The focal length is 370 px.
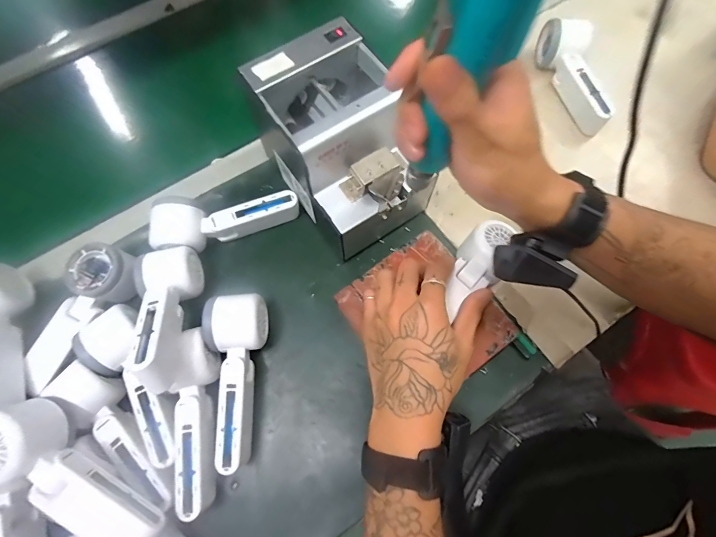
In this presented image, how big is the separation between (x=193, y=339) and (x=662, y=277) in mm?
418

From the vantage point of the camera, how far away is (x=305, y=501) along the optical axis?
0.352 meters

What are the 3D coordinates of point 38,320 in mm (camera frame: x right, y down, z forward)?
(-350, 57, 403)

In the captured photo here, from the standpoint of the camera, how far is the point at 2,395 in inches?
12.99

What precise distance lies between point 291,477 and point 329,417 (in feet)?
0.212

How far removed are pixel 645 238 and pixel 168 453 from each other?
443mm

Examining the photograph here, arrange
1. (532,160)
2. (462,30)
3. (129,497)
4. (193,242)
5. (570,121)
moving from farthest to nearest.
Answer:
1. (570,121)
2. (193,242)
3. (129,497)
4. (532,160)
5. (462,30)

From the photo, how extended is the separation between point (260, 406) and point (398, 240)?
24.2 cm

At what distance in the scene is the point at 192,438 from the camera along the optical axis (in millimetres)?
336

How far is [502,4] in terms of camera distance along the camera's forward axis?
17.3 centimetres

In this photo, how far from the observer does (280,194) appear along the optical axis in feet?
1.396

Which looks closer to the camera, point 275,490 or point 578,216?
point 578,216

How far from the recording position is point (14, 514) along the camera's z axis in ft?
1.033

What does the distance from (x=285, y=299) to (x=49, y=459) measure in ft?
0.772

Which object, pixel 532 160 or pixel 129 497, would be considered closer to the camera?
pixel 532 160

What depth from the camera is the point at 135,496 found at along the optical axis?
1.015 ft

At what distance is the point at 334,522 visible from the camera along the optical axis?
13.38 inches

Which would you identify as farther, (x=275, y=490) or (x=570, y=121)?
(x=570, y=121)

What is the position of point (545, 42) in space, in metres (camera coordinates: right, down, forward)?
(0.259, -0.313, 0.510)

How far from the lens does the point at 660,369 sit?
0.697 meters

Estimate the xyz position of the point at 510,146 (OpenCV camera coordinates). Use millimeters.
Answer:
(97, -77, 234)

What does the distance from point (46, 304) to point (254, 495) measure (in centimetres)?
31.1

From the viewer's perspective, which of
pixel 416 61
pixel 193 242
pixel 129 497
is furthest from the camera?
pixel 193 242
